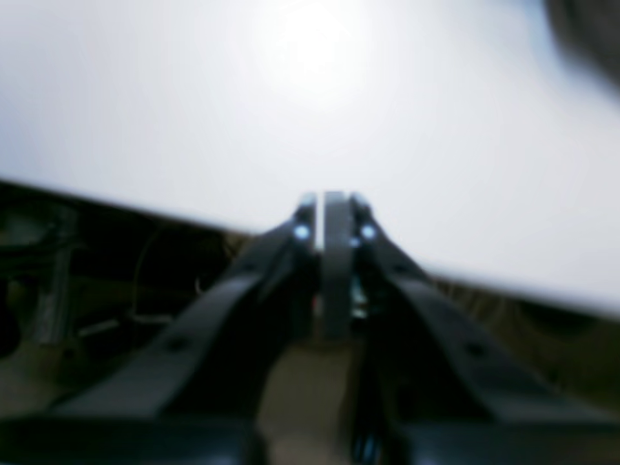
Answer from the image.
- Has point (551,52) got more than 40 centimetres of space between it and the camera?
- no
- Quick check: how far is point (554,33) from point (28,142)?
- approx 29.3 centimetres
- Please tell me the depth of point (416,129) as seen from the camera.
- Its depth is about 18.6 centimetres.
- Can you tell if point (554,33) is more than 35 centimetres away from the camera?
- no
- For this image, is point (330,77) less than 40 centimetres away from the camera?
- yes
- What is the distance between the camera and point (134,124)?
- It's about 19.7 centimetres away.
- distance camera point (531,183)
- 18.2 centimetres from the camera.
